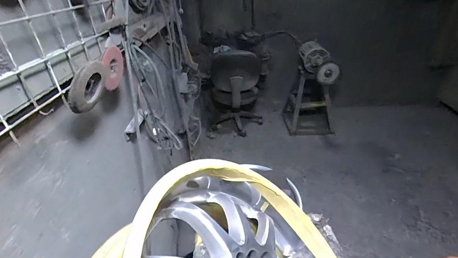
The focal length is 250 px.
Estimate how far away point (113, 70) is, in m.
0.55
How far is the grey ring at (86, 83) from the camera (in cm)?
44.9
